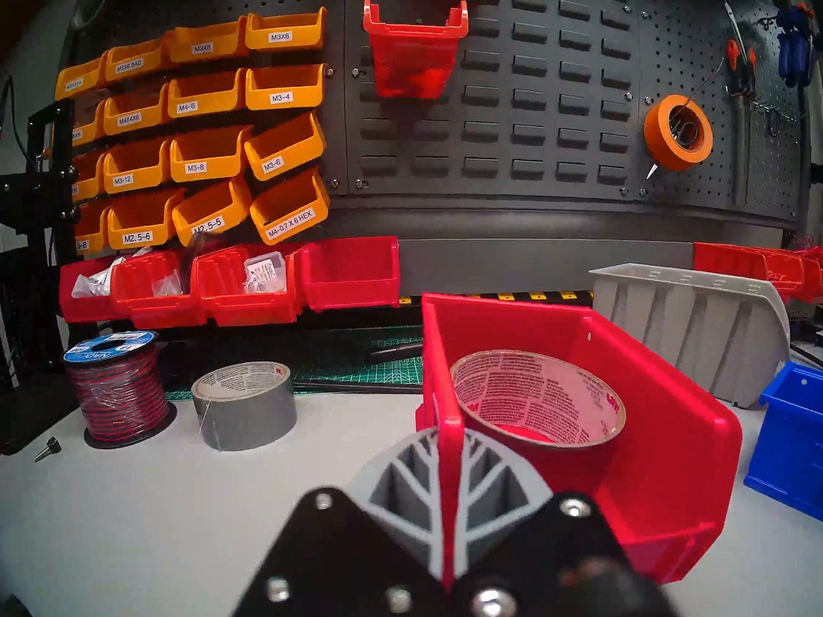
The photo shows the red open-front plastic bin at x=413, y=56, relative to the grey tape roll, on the right.
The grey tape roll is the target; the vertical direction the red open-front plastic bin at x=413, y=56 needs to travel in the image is down.
